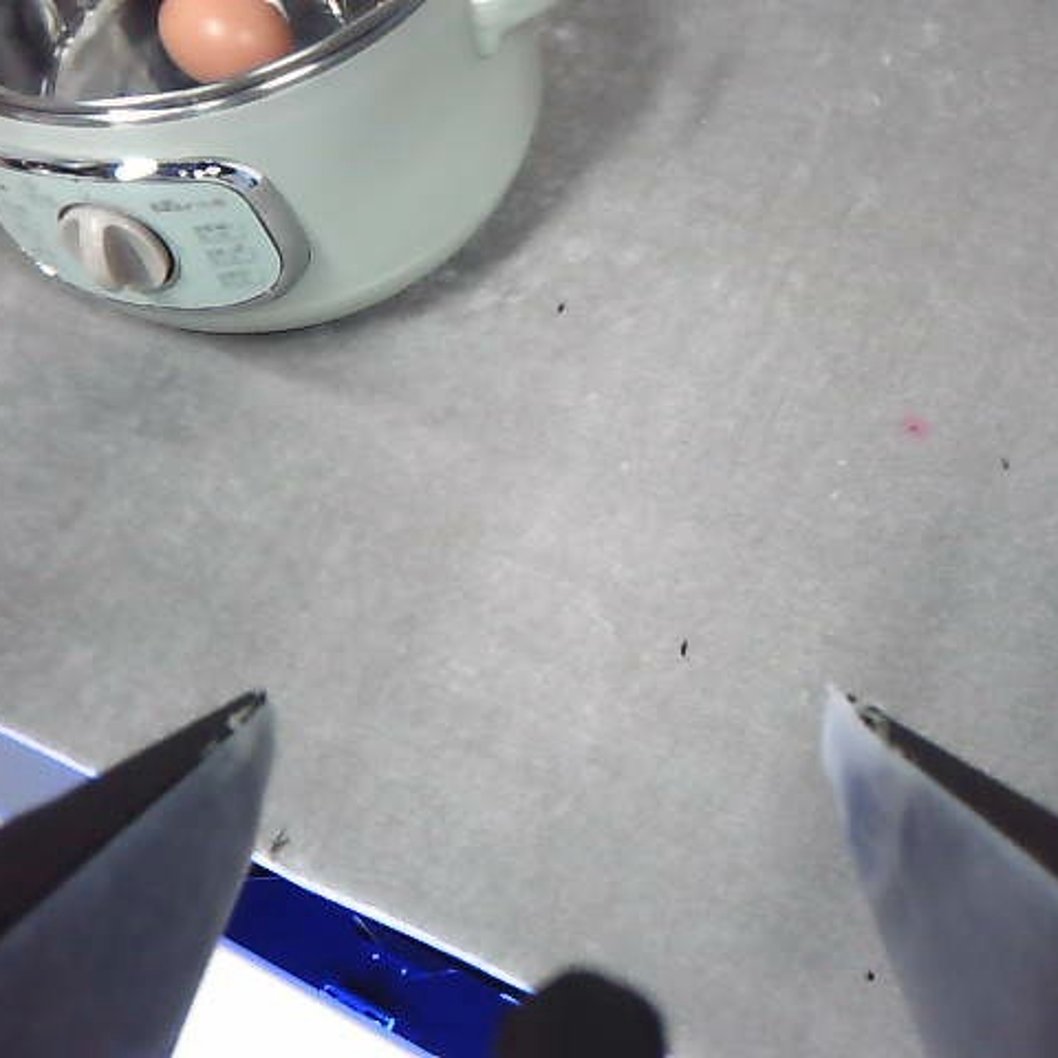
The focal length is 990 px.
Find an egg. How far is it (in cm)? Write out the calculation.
Pixel: (223, 34)
Edges: (162, 41), (292, 41)
Apparent span = 292 − 162 = 130 px
Real span ≈ 5.4 cm
Distance from the camera = focal length × real span / apparent span = 990 × 5.4 / 130 = 41.1 cm
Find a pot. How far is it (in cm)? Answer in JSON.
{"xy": [373, 157], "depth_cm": 36.0}
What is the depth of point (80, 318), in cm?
45.5
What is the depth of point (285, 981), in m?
0.34
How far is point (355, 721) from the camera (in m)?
0.37
